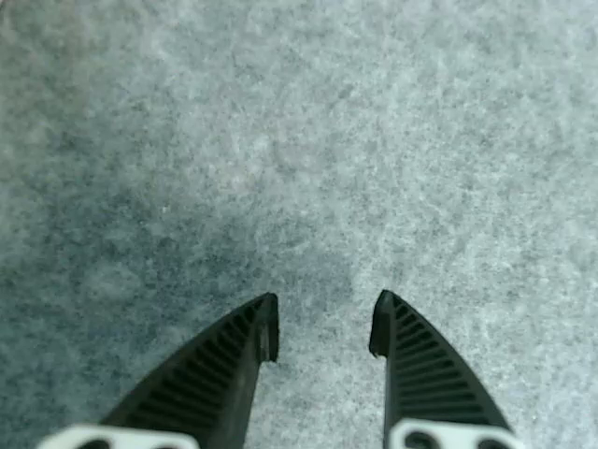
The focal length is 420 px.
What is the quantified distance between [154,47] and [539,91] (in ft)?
0.456

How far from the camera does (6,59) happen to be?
132 millimetres

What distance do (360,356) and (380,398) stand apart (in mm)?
14

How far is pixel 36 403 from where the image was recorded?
122 millimetres

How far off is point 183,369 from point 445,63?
0.134m

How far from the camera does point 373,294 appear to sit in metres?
0.141

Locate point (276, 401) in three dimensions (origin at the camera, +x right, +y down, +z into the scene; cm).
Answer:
(-1.1, 5.5, 13.2)

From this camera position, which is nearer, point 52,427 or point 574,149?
point 52,427

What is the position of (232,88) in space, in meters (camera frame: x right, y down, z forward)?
(-0.026, -0.045, 0.140)

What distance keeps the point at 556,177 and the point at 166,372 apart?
14.6 centimetres

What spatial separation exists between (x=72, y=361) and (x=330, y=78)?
4.77 inches

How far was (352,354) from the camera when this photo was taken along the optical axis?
0.138m

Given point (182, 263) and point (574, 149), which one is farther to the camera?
point (574, 149)

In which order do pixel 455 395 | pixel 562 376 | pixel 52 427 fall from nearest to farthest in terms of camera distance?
1. pixel 455 395
2. pixel 52 427
3. pixel 562 376

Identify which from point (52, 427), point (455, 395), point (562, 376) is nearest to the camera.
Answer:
point (455, 395)

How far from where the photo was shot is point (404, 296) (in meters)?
0.143

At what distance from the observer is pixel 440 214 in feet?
0.485

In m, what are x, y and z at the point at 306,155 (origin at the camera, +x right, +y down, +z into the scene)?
(-0.001, -0.023, 0.142)

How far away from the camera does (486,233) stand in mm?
150

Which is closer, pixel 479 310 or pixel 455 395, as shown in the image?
pixel 455 395

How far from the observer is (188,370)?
0.295 feet

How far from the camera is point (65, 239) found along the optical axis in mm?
127

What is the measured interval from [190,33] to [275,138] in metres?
0.045
